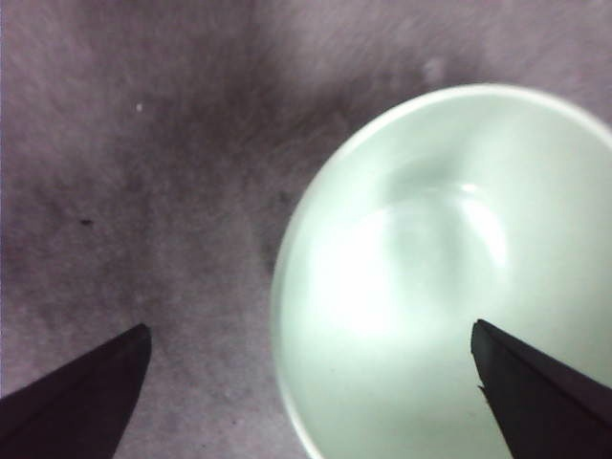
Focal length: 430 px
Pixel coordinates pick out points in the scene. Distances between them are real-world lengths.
<question>Next, the distance between point x=205, y=346 and point x=335, y=110. Tell me briefly.</question>
<answer>Point x=335, y=110 lies at a distance from point x=205, y=346 of about 110mm.</answer>
<question>Check whether the distance from the camera to point x=400, y=273 exceeds 270mm. (yes/no)</question>
<answer>No.</answer>
<question>Please report the distance between the lens and the bowl at pixel x=440, y=277. Use a full sentence.</question>
<answer>The estimated depth of the bowl at pixel x=440, y=277 from the camera is 183mm.</answer>
<question>Can you tell how far point x=34, y=235 is from the camera? Tell me briefly.</question>
<answer>Looking through the camera, point x=34, y=235 is about 163mm away.</answer>
<question>does the camera sit more than 420mm from point x=220, y=369
(yes/no)</question>
<answer>No.</answer>
<question>What's the depth of point x=304, y=208 in this frame? Tell me briefly.</question>
<answer>Point x=304, y=208 lies at roughly 125mm from the camera.</answer>
